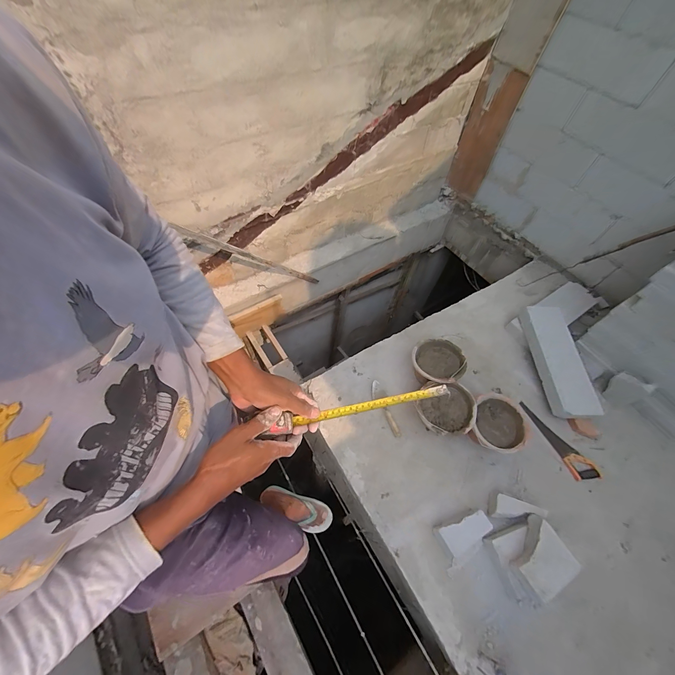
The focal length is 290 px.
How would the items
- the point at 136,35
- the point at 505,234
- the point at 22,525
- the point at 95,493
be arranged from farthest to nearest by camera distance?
1. the point at 505,234
2. the point at 136,35
3. the point at 95,493
4. the point at 22,525

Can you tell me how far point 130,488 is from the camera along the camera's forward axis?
0.896ft

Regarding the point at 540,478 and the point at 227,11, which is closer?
the point at 227,11

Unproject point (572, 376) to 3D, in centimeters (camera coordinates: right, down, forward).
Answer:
(116.2, 19.1, 144.9)

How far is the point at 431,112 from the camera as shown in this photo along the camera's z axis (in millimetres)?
1803

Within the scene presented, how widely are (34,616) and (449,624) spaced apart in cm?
128.6

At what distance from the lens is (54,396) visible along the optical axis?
0.177 meters

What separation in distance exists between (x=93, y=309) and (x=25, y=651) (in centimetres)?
28.5

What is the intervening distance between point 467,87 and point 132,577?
8.432 feet

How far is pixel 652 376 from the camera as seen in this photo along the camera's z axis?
133.8cm

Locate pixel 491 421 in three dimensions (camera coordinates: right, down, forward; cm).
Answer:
(68.5, 37.1, 130.1)

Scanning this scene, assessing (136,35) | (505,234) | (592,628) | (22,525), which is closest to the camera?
(22,525)

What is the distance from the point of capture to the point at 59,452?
189 millimetres

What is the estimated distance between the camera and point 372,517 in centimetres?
119.4

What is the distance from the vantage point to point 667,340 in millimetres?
1292

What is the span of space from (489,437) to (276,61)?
1.784 meters

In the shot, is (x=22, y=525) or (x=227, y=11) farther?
(x=227, y=11)

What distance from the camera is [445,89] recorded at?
174.2cm

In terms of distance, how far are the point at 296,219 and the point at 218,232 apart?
0.501 meters

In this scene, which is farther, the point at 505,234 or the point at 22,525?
the point at 505,234

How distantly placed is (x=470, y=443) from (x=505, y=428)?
0.563ft

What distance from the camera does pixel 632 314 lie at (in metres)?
1.398

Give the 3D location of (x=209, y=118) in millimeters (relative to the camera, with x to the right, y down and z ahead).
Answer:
(-525, -901, 1206)
